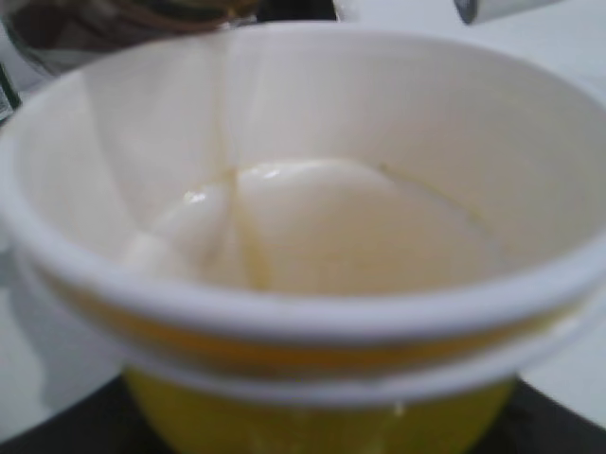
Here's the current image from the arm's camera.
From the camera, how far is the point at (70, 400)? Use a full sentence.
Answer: The depth of the point at (70, 400) is 6.5 inches.
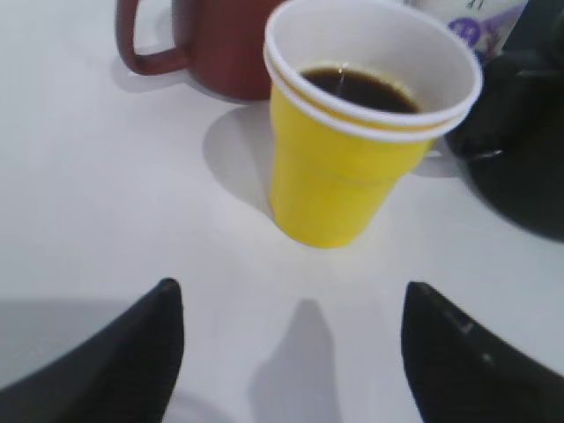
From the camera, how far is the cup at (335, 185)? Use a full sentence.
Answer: The depth of the cup at (335, 185) is 6.1 inches.
